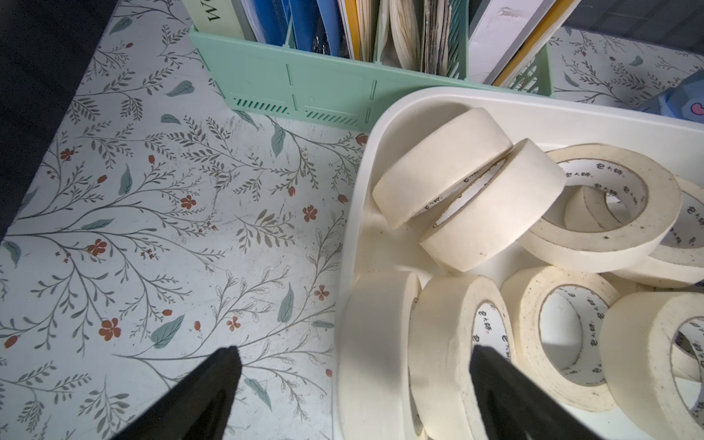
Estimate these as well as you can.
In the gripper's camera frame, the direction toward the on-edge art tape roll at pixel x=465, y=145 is up.
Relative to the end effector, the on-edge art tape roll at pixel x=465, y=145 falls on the right.
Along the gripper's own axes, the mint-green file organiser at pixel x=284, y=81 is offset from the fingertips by 0.06m left, 0.09m up and 0.21m forward.
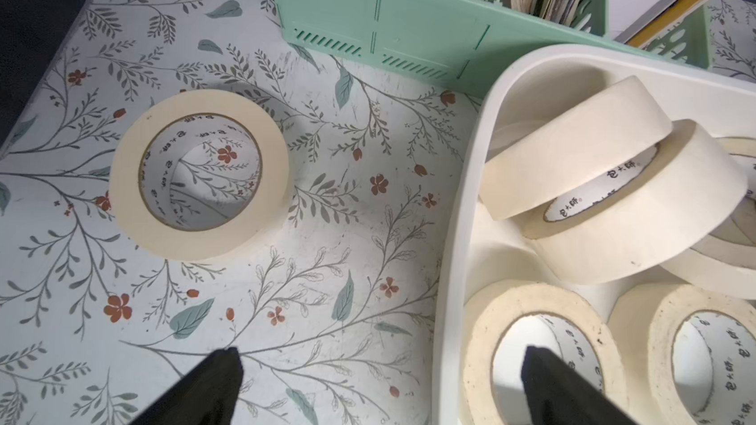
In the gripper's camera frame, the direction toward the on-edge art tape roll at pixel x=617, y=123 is up.
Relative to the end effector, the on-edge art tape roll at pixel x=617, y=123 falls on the right.
